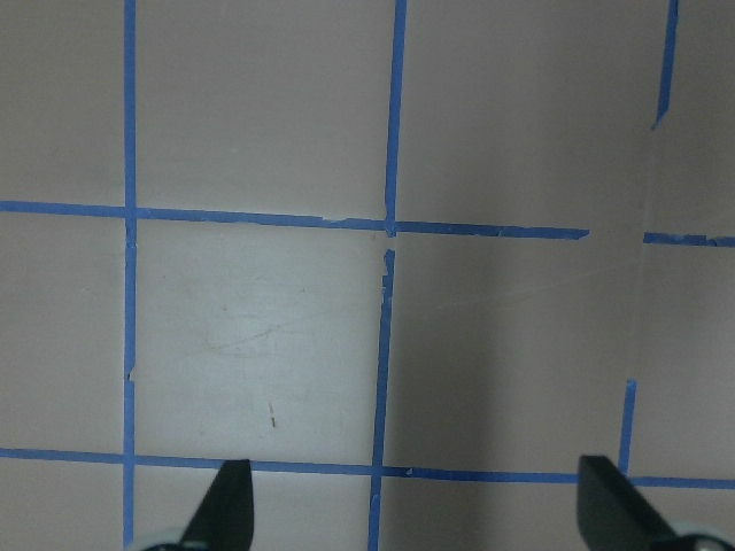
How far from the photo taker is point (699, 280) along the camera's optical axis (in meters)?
0.50

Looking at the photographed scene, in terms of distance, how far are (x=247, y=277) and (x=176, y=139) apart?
140 millimetres

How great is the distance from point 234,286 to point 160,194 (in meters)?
0.11

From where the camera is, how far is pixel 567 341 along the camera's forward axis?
50.7 centimetres

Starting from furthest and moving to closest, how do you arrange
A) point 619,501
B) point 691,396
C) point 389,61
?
point 691,396
point 389,61
point 619,501

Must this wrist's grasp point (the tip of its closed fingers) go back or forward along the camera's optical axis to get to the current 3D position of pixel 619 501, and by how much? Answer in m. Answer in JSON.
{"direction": "back", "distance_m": 0.040}

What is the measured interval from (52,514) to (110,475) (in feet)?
0.24

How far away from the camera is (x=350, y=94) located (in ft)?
1.57

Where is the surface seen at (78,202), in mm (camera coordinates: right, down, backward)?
(-268, -69, -489)

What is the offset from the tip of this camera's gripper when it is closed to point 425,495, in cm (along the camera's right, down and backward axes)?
(4.1, 15.6, -36.3)

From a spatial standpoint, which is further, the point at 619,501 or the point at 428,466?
the point at 428,466

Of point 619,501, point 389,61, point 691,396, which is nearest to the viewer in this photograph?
point 619,501

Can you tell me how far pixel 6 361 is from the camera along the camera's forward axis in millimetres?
504

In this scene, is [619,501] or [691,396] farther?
[691,396]

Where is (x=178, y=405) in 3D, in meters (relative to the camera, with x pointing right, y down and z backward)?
(-0.184, 0.123, -0.511)

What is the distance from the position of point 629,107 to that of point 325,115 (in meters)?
0.28

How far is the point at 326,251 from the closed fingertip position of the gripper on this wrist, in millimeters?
349

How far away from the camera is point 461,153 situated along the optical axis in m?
0.49

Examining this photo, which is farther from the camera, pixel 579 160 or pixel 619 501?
pixel 579 160

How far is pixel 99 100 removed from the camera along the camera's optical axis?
479 millimetres

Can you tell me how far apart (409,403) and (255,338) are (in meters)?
0.16

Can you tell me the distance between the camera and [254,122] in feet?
1.58

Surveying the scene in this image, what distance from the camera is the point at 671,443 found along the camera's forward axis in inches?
20.43

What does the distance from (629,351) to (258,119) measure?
16.13 inches

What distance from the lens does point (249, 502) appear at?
0.14 meters

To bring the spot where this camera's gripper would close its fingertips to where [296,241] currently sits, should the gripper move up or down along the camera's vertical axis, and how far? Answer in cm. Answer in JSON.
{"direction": "up", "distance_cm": 9.1}

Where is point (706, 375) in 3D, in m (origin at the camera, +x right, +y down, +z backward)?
(0.324, 0.095, -0.512)
